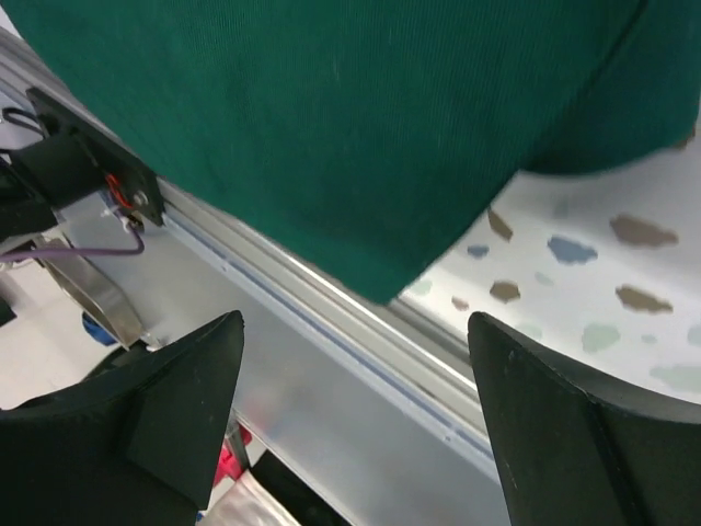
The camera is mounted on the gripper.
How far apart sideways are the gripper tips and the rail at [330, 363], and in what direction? Left by 2.4 centimetres
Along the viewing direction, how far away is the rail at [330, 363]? Around 38.1 centimetres
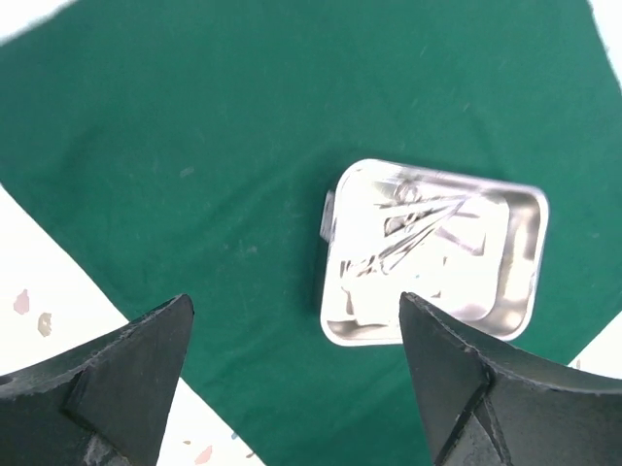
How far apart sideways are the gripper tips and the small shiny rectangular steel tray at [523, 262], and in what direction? Right by 23.4 centimetres
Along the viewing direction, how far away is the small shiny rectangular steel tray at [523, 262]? Around 41.0 centimetres
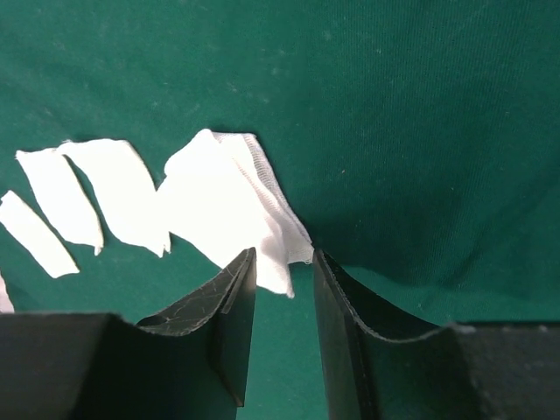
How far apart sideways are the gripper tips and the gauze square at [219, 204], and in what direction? Left by 2.9 centimetres
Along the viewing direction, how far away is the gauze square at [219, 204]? Around 15.5 centimetres
